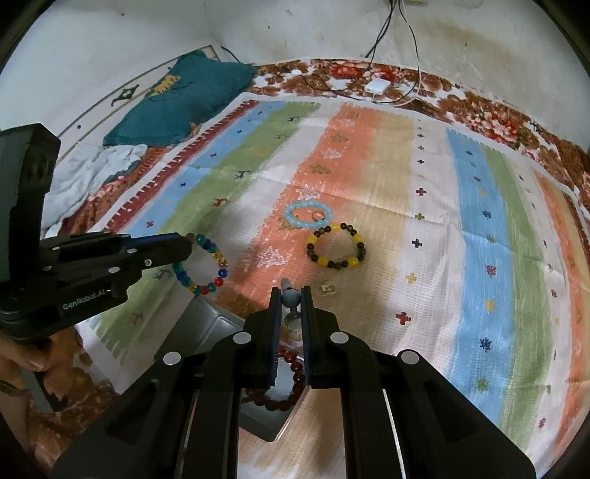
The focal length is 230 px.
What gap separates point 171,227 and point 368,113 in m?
0.58

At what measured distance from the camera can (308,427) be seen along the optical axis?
17.9 cm

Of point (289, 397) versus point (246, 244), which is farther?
point (246, 244)

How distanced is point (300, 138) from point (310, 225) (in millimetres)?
270

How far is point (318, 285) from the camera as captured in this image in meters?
0.28

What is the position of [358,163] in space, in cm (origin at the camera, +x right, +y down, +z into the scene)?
(13.0, -15.5, 42.1)

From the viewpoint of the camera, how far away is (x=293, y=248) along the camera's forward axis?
31.9 cm

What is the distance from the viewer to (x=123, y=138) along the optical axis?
1.866 ft

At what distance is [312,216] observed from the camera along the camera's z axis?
0.35 meters

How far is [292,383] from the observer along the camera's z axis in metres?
0.21

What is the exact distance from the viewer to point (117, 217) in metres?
0.40

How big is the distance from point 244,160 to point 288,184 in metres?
0.14

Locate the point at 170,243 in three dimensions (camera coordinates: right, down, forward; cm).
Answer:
(-8.8, 0.1, 14.6)

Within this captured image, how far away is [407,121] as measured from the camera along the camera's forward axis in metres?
0.52

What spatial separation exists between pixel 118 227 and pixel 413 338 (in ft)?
1.86

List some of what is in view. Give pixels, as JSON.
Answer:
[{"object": "dark red bead bracelet", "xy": [291, 383]}, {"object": "multicoloured bead bracelet", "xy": [207, 265]}]

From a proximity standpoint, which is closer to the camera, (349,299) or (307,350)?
(307,350)
